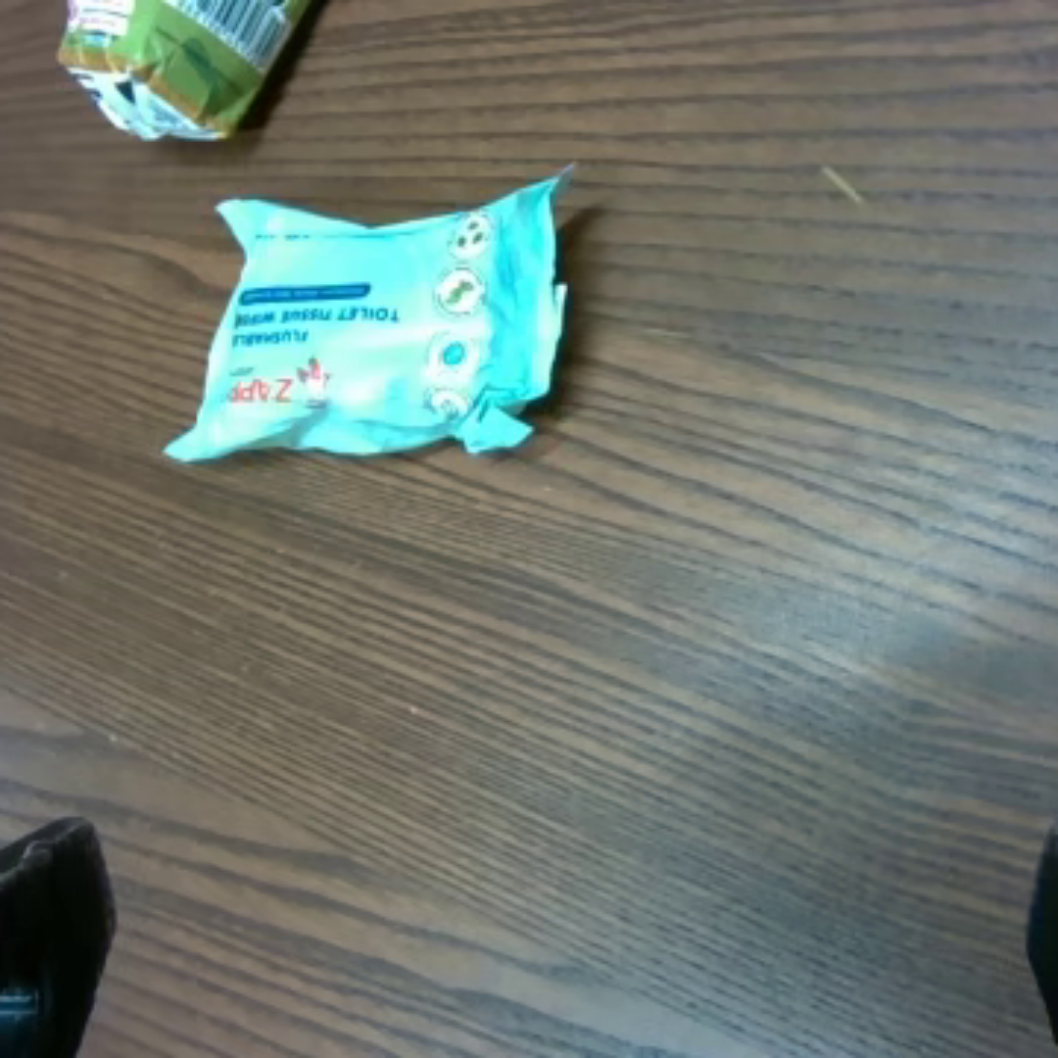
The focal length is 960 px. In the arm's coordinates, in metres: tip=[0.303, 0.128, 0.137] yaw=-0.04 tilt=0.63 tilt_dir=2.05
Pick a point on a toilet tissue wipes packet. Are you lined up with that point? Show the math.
Toilet tissue wipes packet: at (386, 339)
Where the gripper would land, going straight down: (772, 733)
Gap right in the picture ≈ -0.095 m
Gap up in the picture ≈ 0.100 m
Picture right, in the arm's axes = (cos(yaw), sin(yaw)) = (cos(-0.04), sin(-0.04)) = (0.999, -0.040)
Picture up, in the arm's axes = (-sin(yaw), cos(yaw)) = (0.040, 0.999)
Move = gap right × picture right + gap up × picture up = -0.095 × (0.999, -0.040) + 0.100 × (0.040, 0.999) = (-0.091, 0.104) m
Target = tip + move = (0.303, 0.128) + (-0.091, 0.104) = (0.212, 0.232) m
Distance to move = √((-0.091)² + 0.104²) = 0.138 m
Lined up (within 0.02 m)? 0.138 ≥ 0.02, so no
